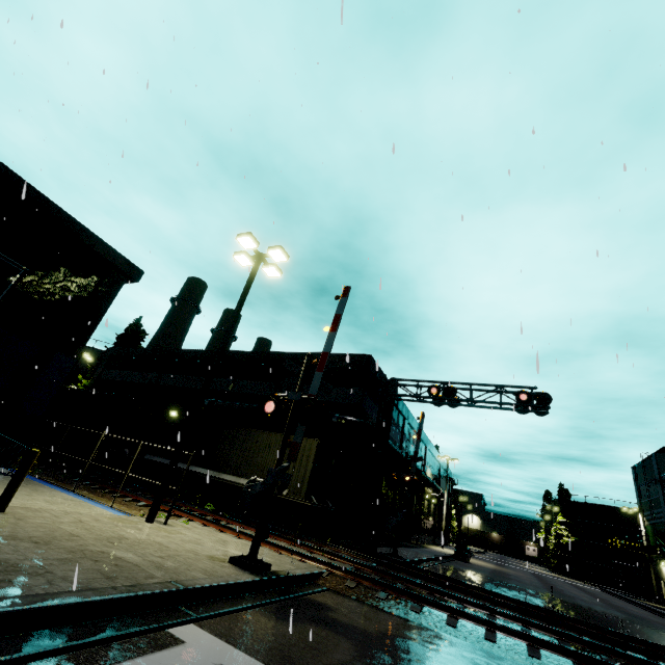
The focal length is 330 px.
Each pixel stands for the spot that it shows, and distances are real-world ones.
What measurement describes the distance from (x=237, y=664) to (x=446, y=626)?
551 centimetres

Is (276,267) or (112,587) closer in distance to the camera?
(112,587)

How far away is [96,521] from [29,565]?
4.09 metres

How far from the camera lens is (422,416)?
1964 cm

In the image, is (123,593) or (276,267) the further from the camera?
(276,267)

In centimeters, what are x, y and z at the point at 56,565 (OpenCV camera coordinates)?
(-384, 325, 463)

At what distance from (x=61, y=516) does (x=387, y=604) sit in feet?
25.1

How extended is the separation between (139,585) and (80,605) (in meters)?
0.99

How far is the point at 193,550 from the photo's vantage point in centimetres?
753

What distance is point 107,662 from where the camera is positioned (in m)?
3.32

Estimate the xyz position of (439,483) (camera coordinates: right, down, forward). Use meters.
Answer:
(14.82, 21.04, 46.28)

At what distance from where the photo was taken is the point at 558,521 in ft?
194

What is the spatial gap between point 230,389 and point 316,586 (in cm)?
1963

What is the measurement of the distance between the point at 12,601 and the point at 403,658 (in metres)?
5.37

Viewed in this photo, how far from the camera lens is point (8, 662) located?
2904 mm

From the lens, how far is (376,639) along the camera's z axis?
19.0 ft

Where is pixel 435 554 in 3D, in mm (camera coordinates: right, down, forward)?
(8177, 17545, 26297)

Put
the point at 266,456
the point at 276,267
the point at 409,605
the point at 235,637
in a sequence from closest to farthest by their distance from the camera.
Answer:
the point at 235,637, the point at 409,605, the point at 276,267, the point at 266,456

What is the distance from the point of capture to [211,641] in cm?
425

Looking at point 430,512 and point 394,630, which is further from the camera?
point 430,512

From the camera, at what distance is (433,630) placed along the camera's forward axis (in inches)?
283

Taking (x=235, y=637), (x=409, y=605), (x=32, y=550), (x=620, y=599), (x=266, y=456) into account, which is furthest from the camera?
(x=620, y=599)

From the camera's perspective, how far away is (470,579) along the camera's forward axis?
18.2m
